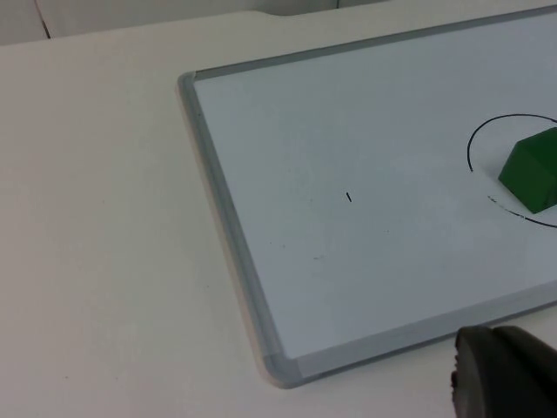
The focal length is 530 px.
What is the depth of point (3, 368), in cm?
39.9
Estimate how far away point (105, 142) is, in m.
0.56
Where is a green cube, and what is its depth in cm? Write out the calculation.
Position in the image: (528, 174)
Endpoints: (527, 138), (527, 208)
Apparent size = 208 − 138 = 70 px
Real size ≈ 6.5 cm
Depth = focal length × real size / apparent size = 530 × 6.5 / 70 = 49.2 cm
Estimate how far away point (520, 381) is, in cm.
9.1
